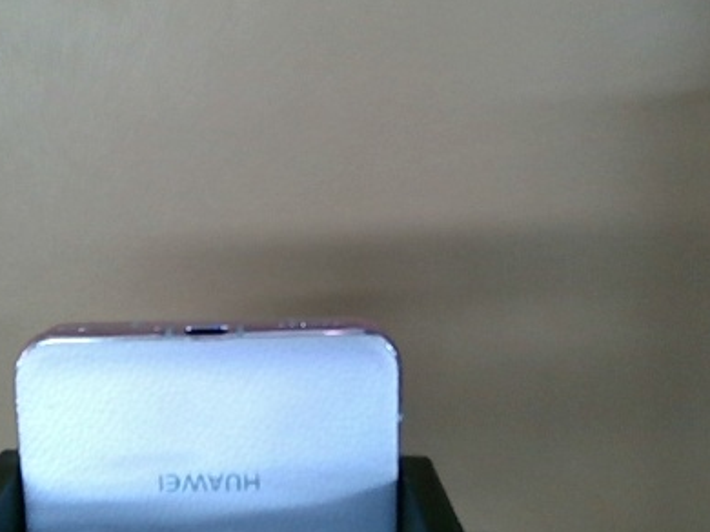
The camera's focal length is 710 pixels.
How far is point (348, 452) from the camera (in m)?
0.134
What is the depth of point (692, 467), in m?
0.313
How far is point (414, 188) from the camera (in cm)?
29.0
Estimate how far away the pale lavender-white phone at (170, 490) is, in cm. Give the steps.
Physical size ~ 7.1 cm
Edges: (24, 490), (395, 490)
Size in the image = 395 - 24 = 371 px
Distance from the camera = focal length * physical size / size in the image = 710 * 7.1 / 371 = 13.6 cm
